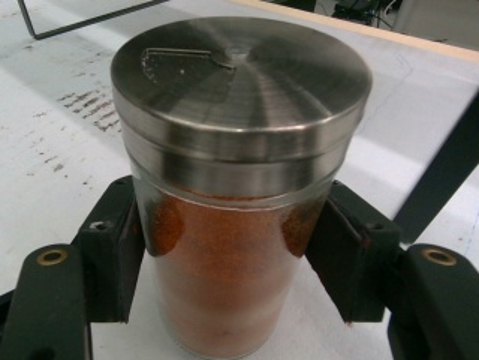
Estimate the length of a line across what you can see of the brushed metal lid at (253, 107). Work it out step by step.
Physical span ≈ 3.4 cm
Edges: (117, 107), (362, 107)
Apparent span = 362 − 117 = 245 px
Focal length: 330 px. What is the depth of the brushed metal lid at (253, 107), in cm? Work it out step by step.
Depth = focal length × physical span / apparent span = 330 × 3.4 / 245 = 4.6 cm
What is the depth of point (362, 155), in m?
0.19
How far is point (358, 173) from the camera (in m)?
0.18
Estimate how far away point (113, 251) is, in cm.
6.7
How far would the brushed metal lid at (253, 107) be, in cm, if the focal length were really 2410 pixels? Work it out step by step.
Depth = focal length × physical span / apparent span = 2410 × 3.4 / 245 = 33.4 cm
